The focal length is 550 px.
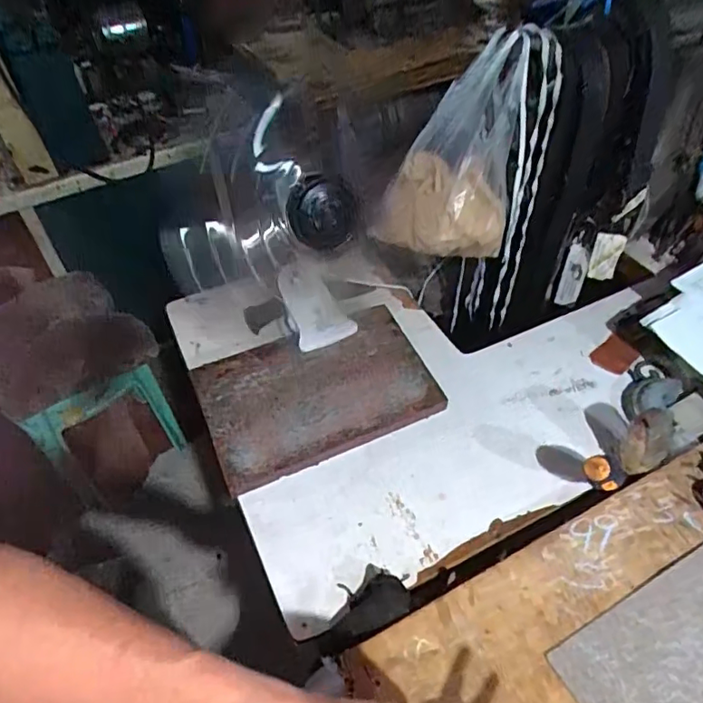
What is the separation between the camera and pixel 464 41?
169.1 centimetres

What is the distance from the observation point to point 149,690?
32.3cm

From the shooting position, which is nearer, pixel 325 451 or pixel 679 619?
pixel 679 619

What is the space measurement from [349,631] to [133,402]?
1145 mm

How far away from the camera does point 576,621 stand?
50.1cm

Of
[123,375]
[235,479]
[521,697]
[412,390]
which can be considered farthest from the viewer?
[123,375]

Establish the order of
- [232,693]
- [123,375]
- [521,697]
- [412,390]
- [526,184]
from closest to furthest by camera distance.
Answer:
[232,693]
[521,697]
[412,390]
[526,184]
[123,375]

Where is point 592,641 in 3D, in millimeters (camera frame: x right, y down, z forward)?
(213, 257, 489)

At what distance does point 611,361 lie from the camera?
0.75 m

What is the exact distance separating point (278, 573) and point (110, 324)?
0.91 meters

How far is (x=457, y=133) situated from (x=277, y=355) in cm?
36.8

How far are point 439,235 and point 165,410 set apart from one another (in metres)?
0.93

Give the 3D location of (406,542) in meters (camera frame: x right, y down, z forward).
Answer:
(0.058, 0.203, 0.587)

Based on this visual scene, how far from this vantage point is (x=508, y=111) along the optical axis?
678mm

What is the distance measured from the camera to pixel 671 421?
0.66 meters

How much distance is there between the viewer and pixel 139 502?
4.754 ft

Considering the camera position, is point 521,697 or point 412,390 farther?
point 412,390

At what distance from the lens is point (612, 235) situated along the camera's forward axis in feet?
2.78

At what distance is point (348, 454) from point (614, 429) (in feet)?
1.08

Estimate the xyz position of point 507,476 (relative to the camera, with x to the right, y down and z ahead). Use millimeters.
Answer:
(180, 143, 635)

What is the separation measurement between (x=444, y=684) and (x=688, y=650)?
21.7 centimetres

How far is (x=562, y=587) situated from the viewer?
0.52 meters

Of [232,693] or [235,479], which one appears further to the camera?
[235,479]
